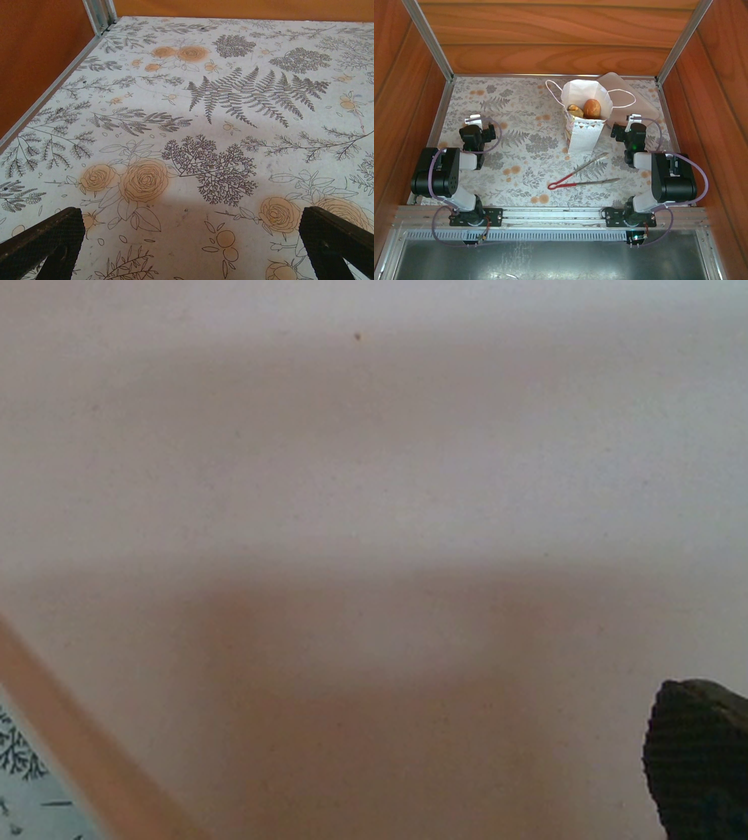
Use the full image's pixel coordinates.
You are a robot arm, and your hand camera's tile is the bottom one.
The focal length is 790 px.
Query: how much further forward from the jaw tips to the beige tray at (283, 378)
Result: 14.3 cm
